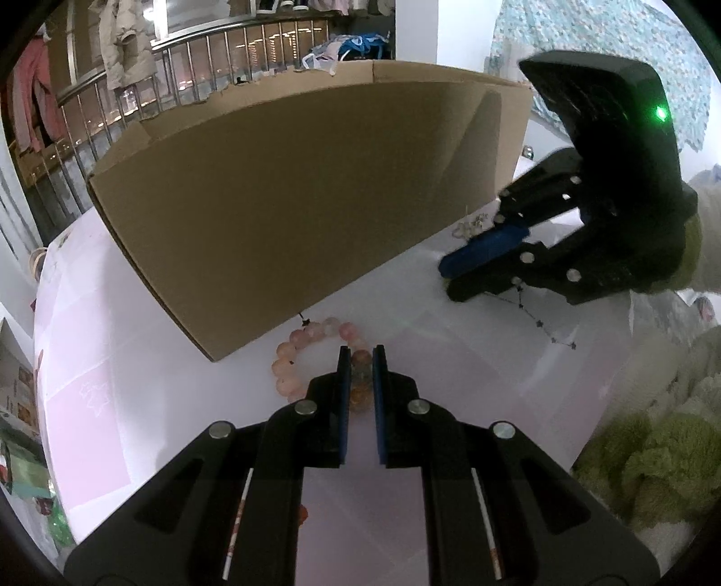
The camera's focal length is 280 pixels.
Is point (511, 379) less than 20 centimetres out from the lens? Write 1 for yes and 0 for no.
1
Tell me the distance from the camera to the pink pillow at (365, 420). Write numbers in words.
no pink pillow in this image
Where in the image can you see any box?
(316, 203)
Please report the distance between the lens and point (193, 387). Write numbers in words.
twelve centimetres
